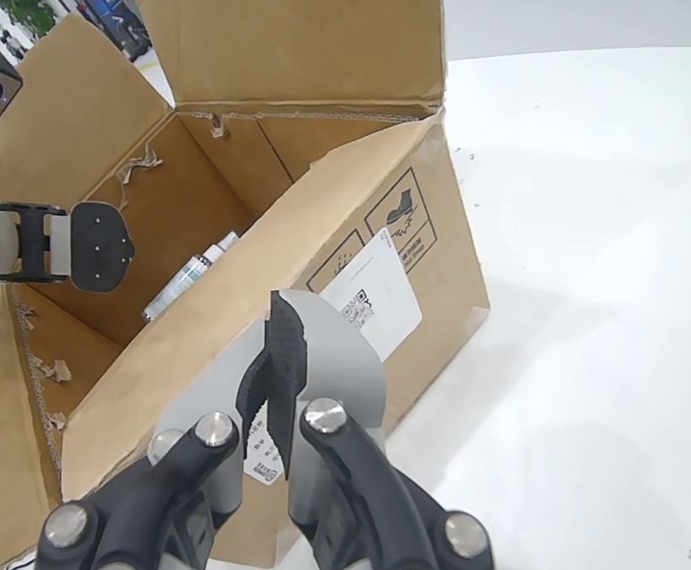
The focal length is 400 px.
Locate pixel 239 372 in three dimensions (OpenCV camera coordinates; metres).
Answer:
(-0.028, 0.023, 0.101)

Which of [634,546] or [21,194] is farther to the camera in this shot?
[21,194]

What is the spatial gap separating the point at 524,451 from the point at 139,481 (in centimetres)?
23.1

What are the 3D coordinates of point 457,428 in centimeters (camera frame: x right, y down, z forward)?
(6.9, 9.1, 26.0)

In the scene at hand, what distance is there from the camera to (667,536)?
0.192 meters

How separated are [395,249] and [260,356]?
0.351ft

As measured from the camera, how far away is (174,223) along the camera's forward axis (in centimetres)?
39.6

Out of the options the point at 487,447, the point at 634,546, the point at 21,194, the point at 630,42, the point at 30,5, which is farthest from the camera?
the point at 30,5

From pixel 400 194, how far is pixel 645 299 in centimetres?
18.3

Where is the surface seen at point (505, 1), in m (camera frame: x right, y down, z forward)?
(0.648, -1.165, 1.814)

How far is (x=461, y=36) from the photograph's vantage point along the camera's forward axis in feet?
5.898

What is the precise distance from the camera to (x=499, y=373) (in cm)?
27.2

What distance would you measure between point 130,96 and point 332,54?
0.241m

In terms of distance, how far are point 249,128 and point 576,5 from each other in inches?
70.86

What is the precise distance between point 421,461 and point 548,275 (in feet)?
0.509

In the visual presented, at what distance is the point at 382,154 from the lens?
192 millimetres

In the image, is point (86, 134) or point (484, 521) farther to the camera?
point (86, 134)

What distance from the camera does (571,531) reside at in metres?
0.207

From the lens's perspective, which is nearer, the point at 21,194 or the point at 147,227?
the point at 21,194

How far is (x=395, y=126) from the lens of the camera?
0.682ft

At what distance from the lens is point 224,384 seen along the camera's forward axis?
0.313ft

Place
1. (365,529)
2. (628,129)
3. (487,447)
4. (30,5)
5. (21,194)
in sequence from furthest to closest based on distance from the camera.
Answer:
(30,5) > (628,129) > (21,194) > (487,447) > (365,529)

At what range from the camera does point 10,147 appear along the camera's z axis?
0.294 meters
